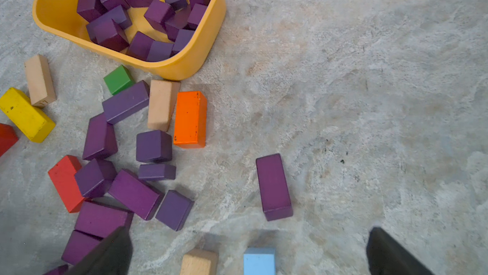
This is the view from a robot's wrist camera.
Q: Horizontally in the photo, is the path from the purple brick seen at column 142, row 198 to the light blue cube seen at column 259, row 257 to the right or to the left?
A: right
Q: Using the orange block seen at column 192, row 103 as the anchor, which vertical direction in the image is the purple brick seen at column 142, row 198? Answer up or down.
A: down
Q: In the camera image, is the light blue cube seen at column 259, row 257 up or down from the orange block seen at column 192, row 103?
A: down
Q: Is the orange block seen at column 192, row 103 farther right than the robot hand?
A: No
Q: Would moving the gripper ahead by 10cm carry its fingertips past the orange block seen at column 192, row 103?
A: No
